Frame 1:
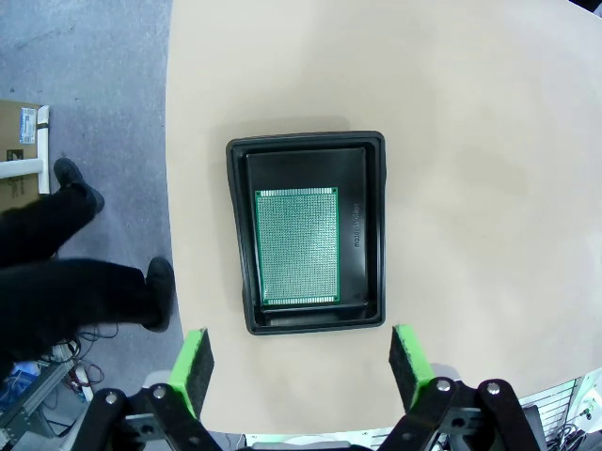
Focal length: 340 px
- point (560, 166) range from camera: 0.327 metres
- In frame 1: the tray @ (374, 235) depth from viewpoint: 0.309 metres
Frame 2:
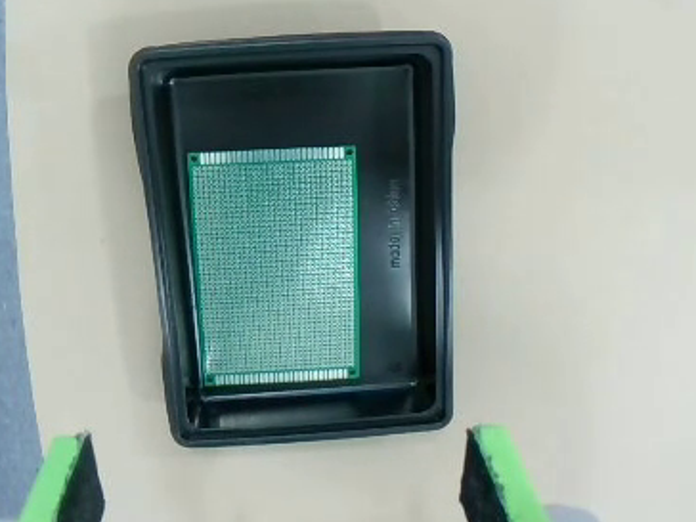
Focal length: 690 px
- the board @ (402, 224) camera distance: 0.332 metres
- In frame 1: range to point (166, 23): 1.018 metres
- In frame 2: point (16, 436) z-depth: 1.259 metres
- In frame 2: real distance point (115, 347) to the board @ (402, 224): 0.156 metres
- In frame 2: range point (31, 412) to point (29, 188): 1.106 metres
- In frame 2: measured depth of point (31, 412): 1.248 metres
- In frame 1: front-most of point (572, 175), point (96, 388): Point (572, 175)
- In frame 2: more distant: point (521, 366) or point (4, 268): Point (4, 268)
